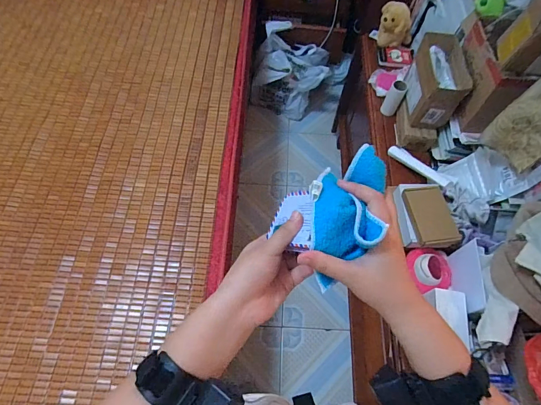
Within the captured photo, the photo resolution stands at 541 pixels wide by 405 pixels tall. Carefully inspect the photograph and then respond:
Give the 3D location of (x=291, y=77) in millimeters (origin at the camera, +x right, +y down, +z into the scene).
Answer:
(99, -598, 1683)

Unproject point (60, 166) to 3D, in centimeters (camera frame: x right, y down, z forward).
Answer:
(-60.7, -10.4, 102.1)

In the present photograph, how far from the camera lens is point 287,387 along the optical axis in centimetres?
123.6

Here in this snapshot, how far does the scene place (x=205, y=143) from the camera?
1.073 metres

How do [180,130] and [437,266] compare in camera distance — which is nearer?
[437,266]

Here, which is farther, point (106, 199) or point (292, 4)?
point (292, 4)

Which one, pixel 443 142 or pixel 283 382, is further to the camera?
pixel 283 382

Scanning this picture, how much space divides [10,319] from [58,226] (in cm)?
24.1

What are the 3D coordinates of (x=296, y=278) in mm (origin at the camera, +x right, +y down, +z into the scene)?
(27, 81, 374)

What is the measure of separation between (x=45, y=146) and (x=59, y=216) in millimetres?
259

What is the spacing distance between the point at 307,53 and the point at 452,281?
4.082ft

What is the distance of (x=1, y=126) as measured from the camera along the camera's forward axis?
1.088 m

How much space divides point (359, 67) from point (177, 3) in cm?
76.8

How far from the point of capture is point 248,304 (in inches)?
13.05

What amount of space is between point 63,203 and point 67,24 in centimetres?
78.6

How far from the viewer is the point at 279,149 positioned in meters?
1.735

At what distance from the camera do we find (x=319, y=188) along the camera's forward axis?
1.126 ft

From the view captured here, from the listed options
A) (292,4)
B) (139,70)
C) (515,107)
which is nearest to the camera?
(515,107)

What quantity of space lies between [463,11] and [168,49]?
97.0 centimetres

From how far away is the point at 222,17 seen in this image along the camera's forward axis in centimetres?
136.9

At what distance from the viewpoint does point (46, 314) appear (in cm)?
82.9

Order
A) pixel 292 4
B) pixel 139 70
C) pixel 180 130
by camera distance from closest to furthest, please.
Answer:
1. pixel 180 130
2. pixel 139 70
3. pixel 292 4

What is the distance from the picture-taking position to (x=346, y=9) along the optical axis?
1651 millimetres
